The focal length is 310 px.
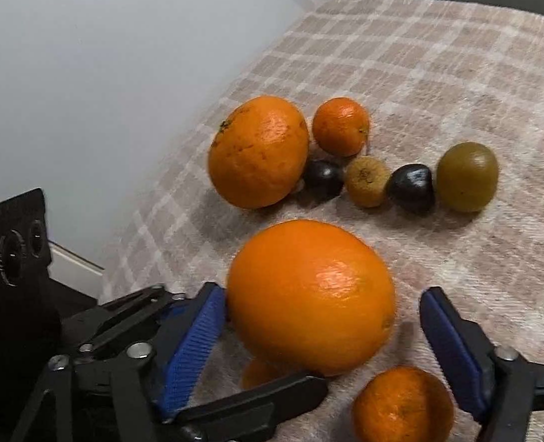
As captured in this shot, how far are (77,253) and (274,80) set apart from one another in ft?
1.02

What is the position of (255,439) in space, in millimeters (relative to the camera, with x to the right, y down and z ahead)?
(-8, 70, 81)

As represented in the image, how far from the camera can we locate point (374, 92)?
8.08 inches

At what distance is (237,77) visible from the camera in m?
0.34

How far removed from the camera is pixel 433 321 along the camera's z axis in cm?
9.3

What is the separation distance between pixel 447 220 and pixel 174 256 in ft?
0.65

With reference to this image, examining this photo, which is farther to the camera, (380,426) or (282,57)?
(282,57)

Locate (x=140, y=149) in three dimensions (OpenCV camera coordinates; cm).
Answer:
(-15.3, -7.9, 32.4)

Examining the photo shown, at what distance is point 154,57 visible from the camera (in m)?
0.28

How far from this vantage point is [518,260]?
0.10 meters

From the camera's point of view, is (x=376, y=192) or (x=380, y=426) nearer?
(x=380, y=426)

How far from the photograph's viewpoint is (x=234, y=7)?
0.29m

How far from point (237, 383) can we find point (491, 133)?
204mm

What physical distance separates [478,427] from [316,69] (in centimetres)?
29.2

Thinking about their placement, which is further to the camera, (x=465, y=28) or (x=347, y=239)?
(x=465, y=28)

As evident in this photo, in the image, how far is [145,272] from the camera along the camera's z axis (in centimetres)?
25.6

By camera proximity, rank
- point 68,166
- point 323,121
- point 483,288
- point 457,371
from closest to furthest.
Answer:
point 457,371
point 483,288
point 323,121
point 68,166

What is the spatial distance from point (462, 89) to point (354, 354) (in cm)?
17.6

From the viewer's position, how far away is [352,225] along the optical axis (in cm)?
16.5

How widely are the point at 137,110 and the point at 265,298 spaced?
28.4cm

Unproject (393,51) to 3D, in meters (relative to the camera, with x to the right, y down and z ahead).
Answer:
(0.097, -0.143, 0.215)

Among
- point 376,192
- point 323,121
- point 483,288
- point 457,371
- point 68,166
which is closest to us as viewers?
point 457,371

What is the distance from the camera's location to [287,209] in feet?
0.64
